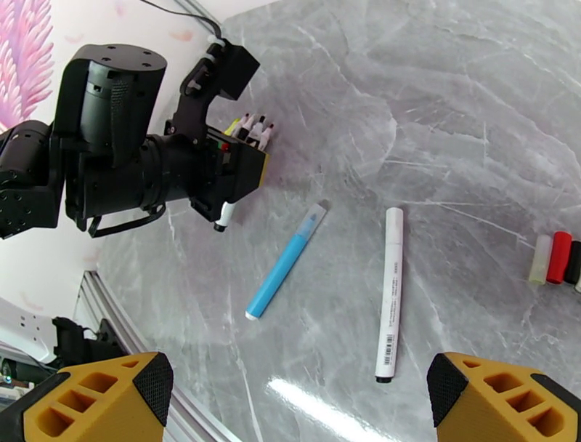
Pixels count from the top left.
Question: To turn away from the long white pen seen at (394, 215), should the wrist camera pan right or left?
Answer: Left

Question: Which side of the gripper, left or right, faces away from the long white pen seen at (394, 215) in the camera image?
Answer: Left

